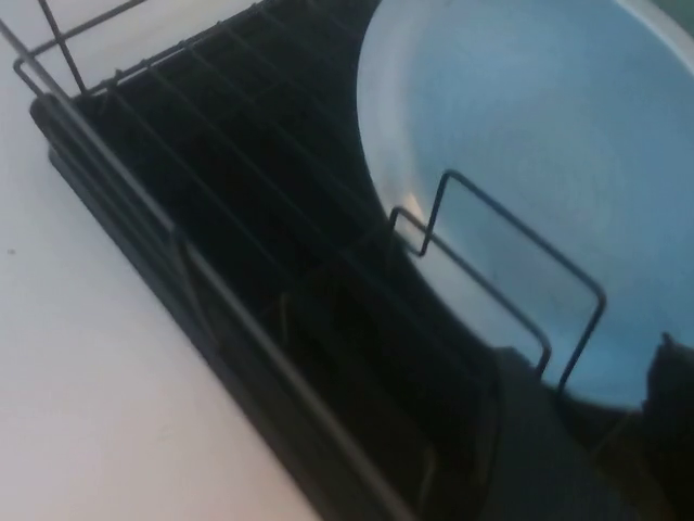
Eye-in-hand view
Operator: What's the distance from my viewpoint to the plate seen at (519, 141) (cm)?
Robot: 25.8 cm.
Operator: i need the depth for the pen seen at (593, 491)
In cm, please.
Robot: No pen visible.
